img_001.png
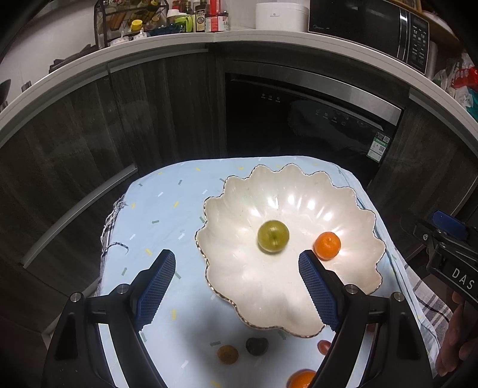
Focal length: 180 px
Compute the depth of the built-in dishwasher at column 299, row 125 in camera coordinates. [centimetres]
51.6
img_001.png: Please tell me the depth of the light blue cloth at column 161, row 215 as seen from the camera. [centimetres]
33.0
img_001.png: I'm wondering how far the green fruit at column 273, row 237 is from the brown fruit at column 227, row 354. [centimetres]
17.5
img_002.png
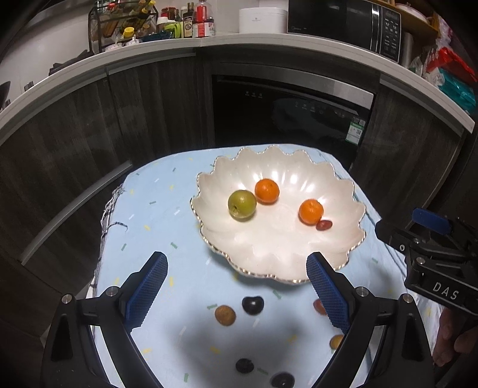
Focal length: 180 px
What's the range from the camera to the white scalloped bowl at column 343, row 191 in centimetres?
30.0
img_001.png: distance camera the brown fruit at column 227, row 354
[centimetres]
16.5
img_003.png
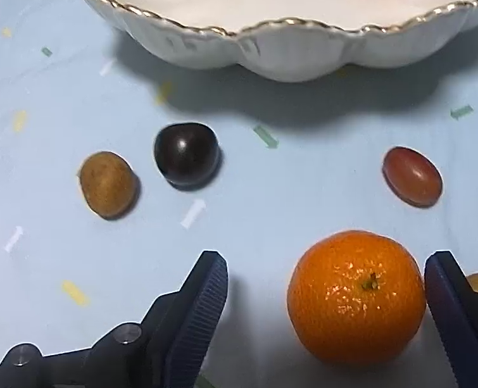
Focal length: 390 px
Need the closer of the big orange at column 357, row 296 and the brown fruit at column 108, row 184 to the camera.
big orange
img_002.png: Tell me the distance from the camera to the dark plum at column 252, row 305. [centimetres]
20.2
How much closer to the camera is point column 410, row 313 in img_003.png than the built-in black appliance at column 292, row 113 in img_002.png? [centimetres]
42.4
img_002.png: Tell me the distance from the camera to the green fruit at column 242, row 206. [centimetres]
29.0
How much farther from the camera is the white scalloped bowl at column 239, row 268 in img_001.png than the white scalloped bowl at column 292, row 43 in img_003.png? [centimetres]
12.9
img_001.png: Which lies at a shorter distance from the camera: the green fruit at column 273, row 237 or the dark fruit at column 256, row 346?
dark fruit
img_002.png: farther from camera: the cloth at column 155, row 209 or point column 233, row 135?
point column 233, row 135
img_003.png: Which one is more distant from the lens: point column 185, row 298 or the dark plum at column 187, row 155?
dark plum at column 187, row 155
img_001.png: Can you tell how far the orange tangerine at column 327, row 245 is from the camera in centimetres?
24.8
